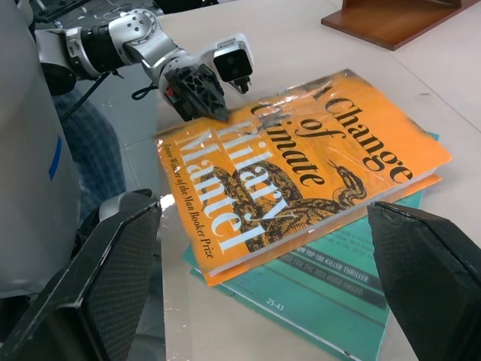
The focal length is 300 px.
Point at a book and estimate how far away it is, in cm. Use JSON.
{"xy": [266, 180], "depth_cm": 29.0}
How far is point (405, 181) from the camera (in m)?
0.266
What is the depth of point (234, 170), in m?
0.305
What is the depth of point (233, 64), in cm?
34.3
